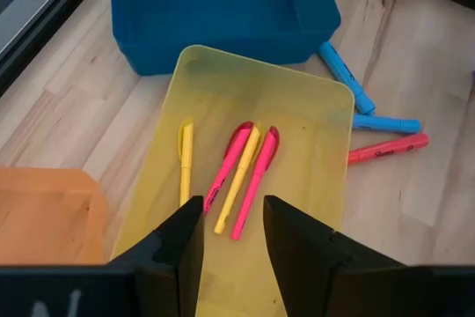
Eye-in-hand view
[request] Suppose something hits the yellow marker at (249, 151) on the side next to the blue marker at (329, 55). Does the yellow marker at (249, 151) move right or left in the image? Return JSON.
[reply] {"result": "left"}
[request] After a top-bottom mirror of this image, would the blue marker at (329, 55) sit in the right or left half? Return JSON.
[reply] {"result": "right"}
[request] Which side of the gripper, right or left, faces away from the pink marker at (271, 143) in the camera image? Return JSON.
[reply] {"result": "left"}
